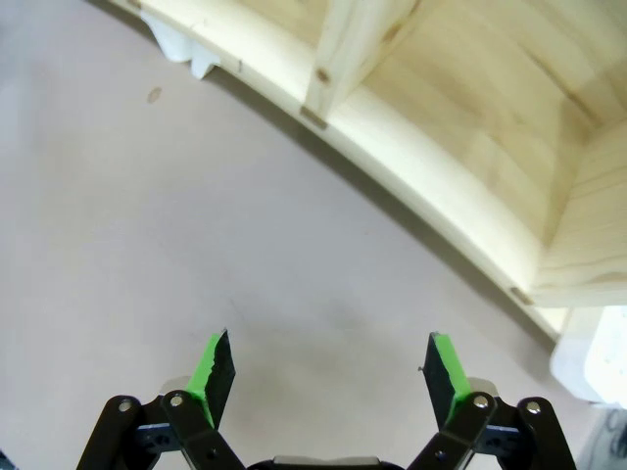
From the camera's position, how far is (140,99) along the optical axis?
26.8 cm

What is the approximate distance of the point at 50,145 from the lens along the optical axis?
0.819 ft

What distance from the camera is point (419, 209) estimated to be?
0.744 feet

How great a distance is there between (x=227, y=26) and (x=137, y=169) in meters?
0.13

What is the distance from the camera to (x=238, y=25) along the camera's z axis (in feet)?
0.70

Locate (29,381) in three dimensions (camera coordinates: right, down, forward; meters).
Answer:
(-0.242, 0.118, 0.216)

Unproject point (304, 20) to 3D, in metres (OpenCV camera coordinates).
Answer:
(-0.007, -0.161, 0.222)

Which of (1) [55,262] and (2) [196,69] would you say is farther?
(2) [196,69]

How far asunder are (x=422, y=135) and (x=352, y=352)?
0.543ft

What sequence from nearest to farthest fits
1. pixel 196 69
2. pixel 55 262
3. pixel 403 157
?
pixel 403 157, pixel 55 262, pixel 196 69

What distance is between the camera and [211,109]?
27.5cm

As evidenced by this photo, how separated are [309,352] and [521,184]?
0.20 meters

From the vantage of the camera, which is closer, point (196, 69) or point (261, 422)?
point (261, 422)

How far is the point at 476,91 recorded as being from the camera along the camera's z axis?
0.766ft

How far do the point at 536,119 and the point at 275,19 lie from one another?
218mm

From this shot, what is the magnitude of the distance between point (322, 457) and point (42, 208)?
12.26 inches

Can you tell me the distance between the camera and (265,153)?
0.28 m

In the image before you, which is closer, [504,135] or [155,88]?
[504,135]

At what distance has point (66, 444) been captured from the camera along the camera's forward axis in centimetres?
21.2

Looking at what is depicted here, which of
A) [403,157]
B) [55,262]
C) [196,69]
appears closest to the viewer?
[403,157]

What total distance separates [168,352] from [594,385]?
1.063 feet

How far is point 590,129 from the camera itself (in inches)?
9.59

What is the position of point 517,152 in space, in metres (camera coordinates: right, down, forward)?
(0.153, -0.068, 0.231)
